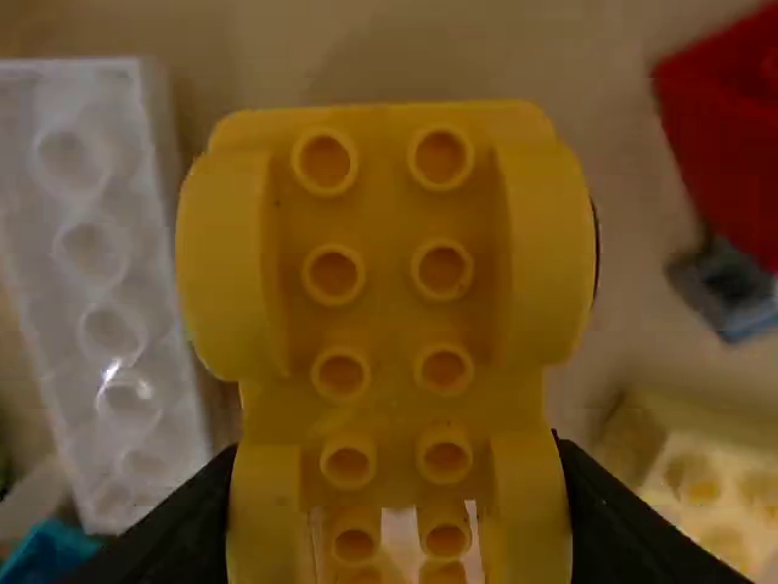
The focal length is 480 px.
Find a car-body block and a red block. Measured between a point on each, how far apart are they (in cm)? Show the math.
Car-body block: at (398, 280), depth ≈ 7.0 cm
Red block: at (729, 139), depth ≈ 7.8 cm
Difference across the image ≈ 6.0 cm
Depth difference = 7.8 - 7.0 = 0.8 cm
Distance = √(difference across the image² + depth difference²) = √(6.0² + 0.8²) = 6.1 cm
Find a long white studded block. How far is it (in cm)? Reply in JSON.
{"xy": [111, 280], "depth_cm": 9.4}
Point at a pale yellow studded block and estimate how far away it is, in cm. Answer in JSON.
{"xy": [704, 478], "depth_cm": 9.9}
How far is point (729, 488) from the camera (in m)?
0.100
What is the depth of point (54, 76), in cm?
8.1
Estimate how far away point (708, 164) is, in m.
0.085
